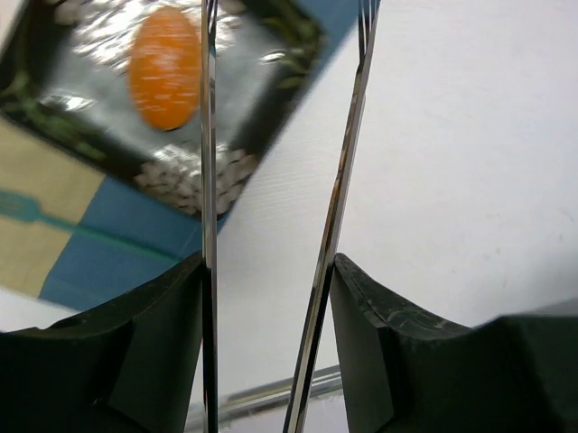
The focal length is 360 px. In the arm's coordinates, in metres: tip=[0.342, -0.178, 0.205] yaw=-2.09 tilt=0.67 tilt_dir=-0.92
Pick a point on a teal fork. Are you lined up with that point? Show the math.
Teal fork: at (21, 207)
Going straight down, the gripper lands at: (220, 188)
Error right in the image ≈ -0.161 m
Error up in the image ≈ -0.011 m
Image right, in the arm's axes = (cos(yaw), sin(yaw)) = (cos(-2.09), sin(-2.09)) = (-0.496, -0.868)
Image up, in the arm's axes = (-sin(yaw), cos(yaw)) = (0.868, -0.496)
Move = error right × image right + error up × image up = -0.161 × (-0.496, -0.868) + (-0.011) × (0.868, -0.496) = (0.070, 0.145) m
Goal = tip + move = (0.342, -0.178) + (0.070, 0.145) = (0.412, -0.033) m
Distance to move = √(0.070² + 0.145²) = 0.161 m
Lined up (within 0.02 m)? 0.161 ≥ 0.02, so no
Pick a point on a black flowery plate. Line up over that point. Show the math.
Black flowery plate: at (63, 62)
Going straight down, the gripper lands at: (220, 188)
Error right in the image ≈ -0.108 m
Error up in the image ≈ 0.098 m
Image right, in the arm's axes = (cos(yaw), sin(yaw)) = (cos(-2.09), sin(-2.09)) = (-0.496, -0.868)
Image up, in the arm's axes = (-sin(yaw), cos(yaw)) = (0.868, -0.496)
Move = error right × image right + error up × image up = -0.108 × (-0.496, -0.868) + 0.098 × (0.868, -0.496) = (0.139, 0.045) m
Goal = tip + move = (0.342, -0.178) + (0.139, 0.045) = (0.481, -0.133) m
Distance to move = √(0.139² + 0.045²) = 0.146 m
Lined up to begin with (within 0.02 m)? 0.146 ≥ 0.02, so no
